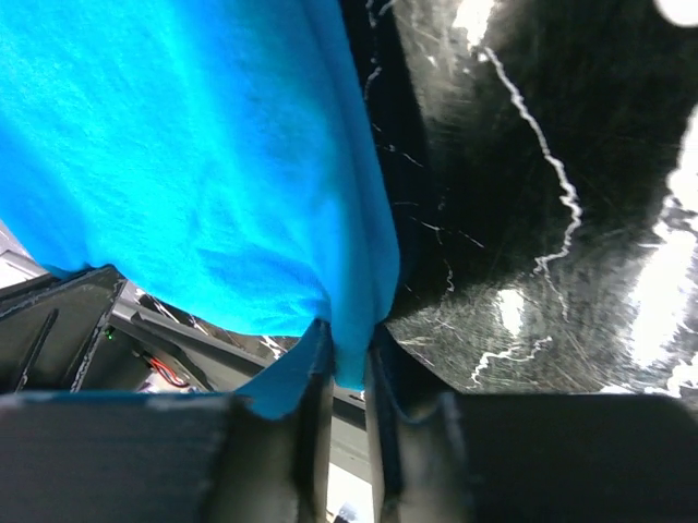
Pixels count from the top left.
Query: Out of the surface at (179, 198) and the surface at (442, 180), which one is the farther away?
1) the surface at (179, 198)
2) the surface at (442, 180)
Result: 1) the surface at (179, 198)
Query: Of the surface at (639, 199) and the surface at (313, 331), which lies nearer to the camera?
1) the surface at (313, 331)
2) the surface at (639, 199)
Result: 2) the surface at (639, 199)
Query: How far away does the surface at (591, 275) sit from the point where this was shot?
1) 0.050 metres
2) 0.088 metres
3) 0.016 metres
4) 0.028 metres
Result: 2) 0.088 metres
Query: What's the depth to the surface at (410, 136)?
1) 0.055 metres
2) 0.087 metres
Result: 2) 0.087 metres
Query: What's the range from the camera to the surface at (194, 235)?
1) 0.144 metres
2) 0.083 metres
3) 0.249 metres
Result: 1) 0.144 metres
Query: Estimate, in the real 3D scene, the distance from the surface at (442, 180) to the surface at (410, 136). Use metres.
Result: 0.011 metres
